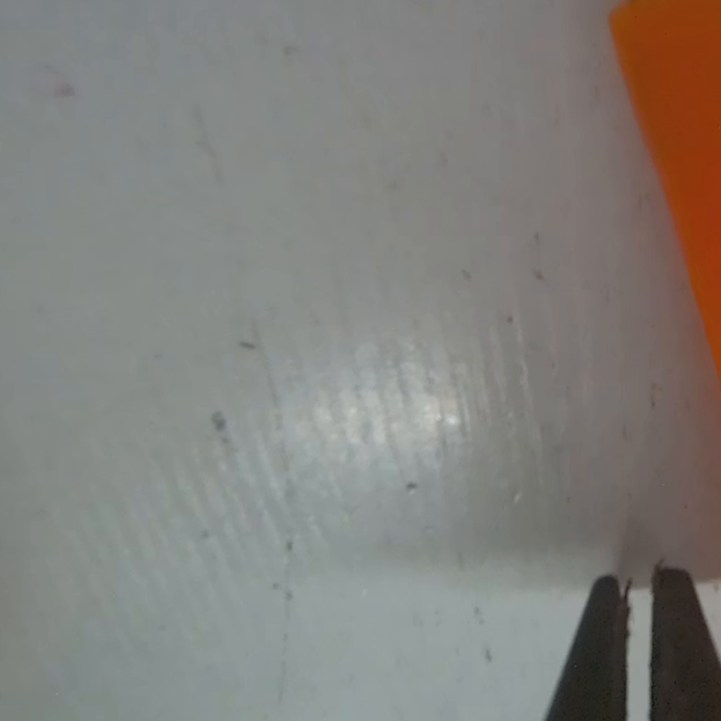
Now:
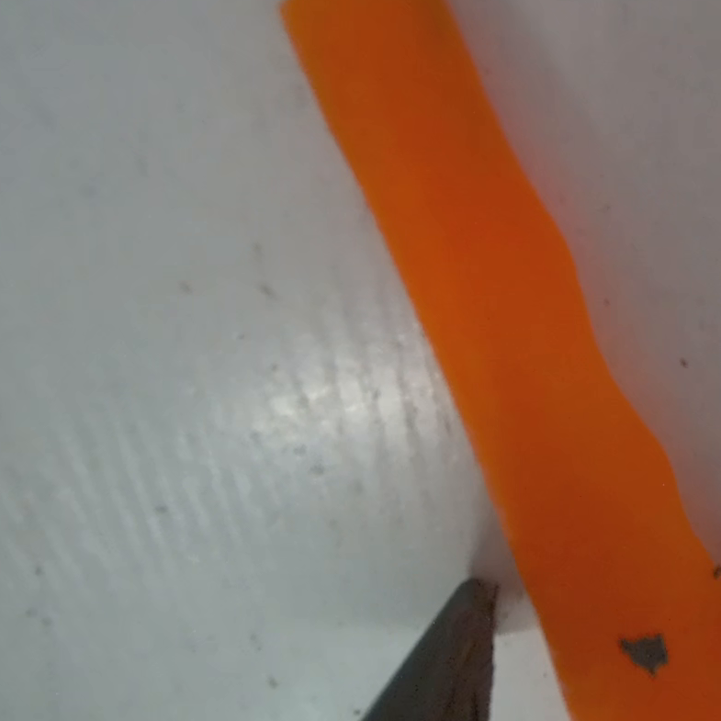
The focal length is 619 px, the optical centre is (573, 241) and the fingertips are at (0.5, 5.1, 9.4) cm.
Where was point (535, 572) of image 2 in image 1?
out of view
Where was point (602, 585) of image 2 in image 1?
out of view
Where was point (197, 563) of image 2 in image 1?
[437, 538]
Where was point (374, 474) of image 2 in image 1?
[612, 451]
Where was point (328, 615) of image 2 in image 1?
[550, 589]
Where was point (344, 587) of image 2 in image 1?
[569, 561]
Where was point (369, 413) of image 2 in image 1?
[616, 393]
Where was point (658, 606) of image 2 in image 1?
out of view
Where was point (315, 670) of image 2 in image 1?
[529, 643]
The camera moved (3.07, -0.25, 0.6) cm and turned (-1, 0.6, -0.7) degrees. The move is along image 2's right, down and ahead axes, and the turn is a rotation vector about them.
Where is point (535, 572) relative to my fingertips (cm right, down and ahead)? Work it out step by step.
Match in image 1: out of view, so can't triangulate
Estimated depth ≈ 8.1 cm
Right of the camera ≈ -0.5 cm
Down from the camera ≈ 4.0 cm
Offset = (right, down, depth) − fingertips = (-0.5, 4.0, 8.1) − (0.5, 5.1, 9.4) = (-1.0, -1.1, -1.3) cm
Would closing now pinch that exact spot? maybe
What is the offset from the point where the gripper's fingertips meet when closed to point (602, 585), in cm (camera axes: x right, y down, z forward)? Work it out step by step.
Match in image 1: out of view, so can't triangulate
Estimated depth ≈ 8.1 cm
Right of the camera ≈ 0.4 cm
Down from the camera ≈ 4.2 cm
Offset = (right, down, depth) − fingertips = (0.4, 4.2, 8.1) − (0.5, 5.1, 9.4) = (-0.1, -0.9, -1.3) cm
Would closing now pinch that exact spot? maybe
